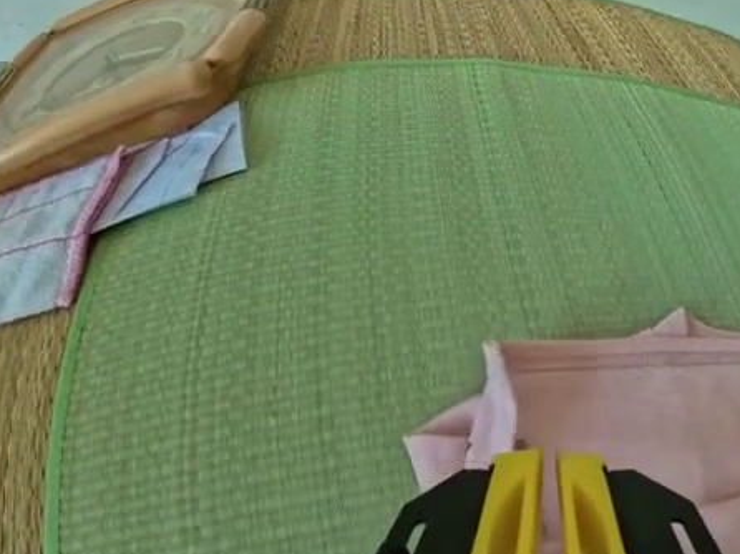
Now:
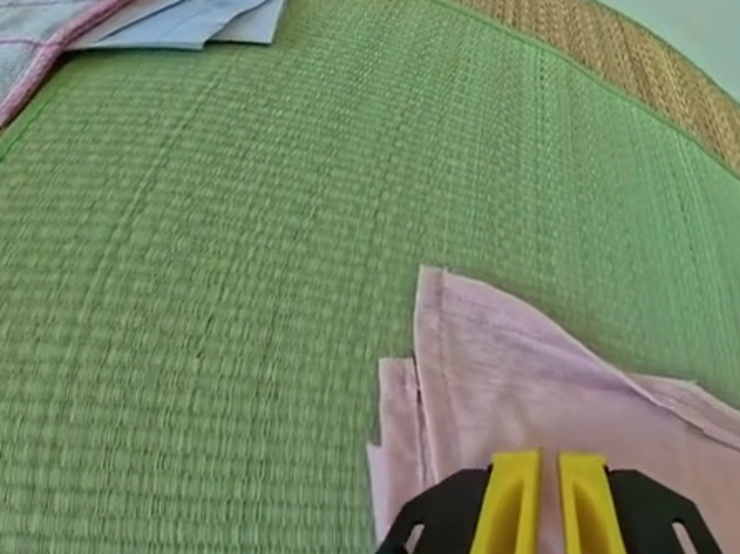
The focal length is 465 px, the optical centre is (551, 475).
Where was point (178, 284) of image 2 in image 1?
[246, 373]
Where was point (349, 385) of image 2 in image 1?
[381, 402]
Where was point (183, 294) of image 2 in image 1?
[251, 378]
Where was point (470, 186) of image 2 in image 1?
[438, 218]
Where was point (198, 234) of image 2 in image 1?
[248, 334]
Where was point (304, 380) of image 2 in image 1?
[349, 408]
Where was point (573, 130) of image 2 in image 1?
[518, 127]
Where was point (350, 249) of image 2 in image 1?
[358, 305]
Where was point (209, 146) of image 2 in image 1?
[233, 268]
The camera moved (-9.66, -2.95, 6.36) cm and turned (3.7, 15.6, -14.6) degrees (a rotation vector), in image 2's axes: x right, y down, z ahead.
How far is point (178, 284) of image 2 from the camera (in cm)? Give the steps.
Same point in image 1: (246, 373)
Lens distortion: too large to triangulate
Depth: about 21.0 cm
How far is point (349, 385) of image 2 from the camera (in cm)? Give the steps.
Same point in image 1: (381, 402)
Lens distortion: too large to triangulate
Depth: about 26.3 cm
